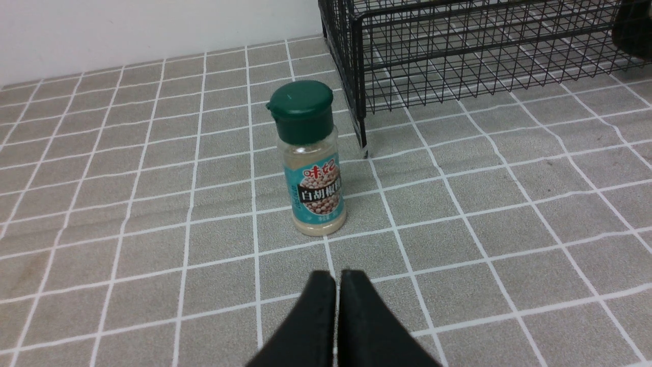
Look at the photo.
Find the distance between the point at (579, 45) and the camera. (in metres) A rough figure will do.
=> ~0.48 m
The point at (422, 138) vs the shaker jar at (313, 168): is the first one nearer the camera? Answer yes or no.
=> no
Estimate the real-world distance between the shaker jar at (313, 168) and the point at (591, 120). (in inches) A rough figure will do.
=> ~10 in
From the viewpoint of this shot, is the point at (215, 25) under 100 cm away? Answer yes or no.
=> yes
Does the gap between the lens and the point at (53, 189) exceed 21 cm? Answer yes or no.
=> yes
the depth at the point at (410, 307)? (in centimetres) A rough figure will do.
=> ~27 cm
